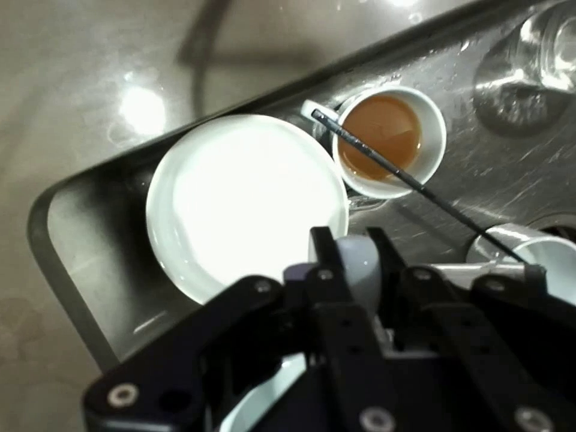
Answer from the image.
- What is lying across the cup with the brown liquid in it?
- A long, thin, dark stick-like utensil is lying across the top of that cup.
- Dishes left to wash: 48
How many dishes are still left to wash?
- There are 48 dishes left to wash.
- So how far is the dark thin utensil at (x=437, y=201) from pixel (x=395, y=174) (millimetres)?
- 42 mm
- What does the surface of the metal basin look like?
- It is shiny grey metal with fine scratches and some bright reflections.
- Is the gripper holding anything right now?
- Unclear, a pale rounded thing is at its fingers
